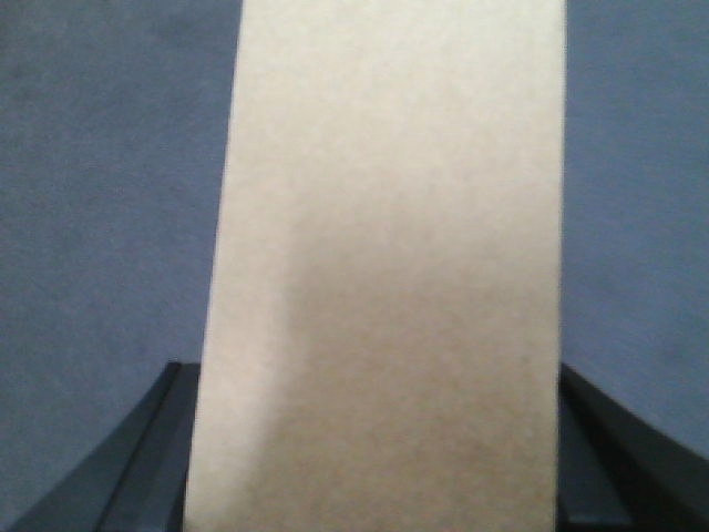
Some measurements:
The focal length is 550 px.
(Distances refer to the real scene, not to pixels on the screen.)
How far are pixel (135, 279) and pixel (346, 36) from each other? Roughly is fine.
Roughly 31 centimeters
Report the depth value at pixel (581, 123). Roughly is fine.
Roughly 44 centimeters
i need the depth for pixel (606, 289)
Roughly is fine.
Roughly 39 centimeters
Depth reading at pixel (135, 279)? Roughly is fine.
Roughly 35 centimeters
